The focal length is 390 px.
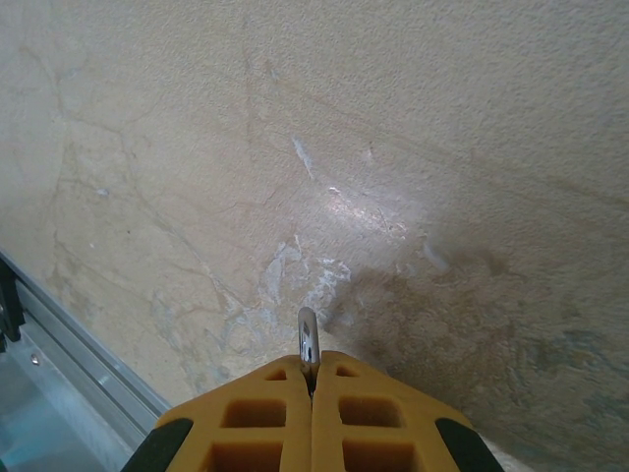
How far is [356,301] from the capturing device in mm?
98

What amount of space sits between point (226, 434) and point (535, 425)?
63 mm

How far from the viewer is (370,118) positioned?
0.266ft

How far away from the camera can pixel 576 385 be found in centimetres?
7.2

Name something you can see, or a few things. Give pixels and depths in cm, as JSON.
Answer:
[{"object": "bare mottled table", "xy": [413, 147], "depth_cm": 7.8}, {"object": "key", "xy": [308, 339], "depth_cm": 8.8}]

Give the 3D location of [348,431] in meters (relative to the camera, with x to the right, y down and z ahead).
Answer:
(0.006, 0.031, 0.061)

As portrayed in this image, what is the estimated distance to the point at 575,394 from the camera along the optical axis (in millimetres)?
73

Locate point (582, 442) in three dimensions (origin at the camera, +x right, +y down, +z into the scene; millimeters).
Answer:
(53, 41, 75)

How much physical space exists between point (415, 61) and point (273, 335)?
0.087 meters

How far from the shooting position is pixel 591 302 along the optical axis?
6.7 cm

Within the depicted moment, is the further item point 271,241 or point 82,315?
point 82,315

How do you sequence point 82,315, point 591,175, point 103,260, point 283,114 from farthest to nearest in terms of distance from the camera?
1. point 82,315
2. point 103,260
3. point 283,114
4. point 591,175

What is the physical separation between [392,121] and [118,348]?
19.4 cm

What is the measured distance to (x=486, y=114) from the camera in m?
0.068

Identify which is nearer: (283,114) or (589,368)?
(589,368)

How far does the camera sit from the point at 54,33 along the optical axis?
0.148m

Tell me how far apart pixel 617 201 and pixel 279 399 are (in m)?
0.066

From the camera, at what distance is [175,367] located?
17.1 centimetres
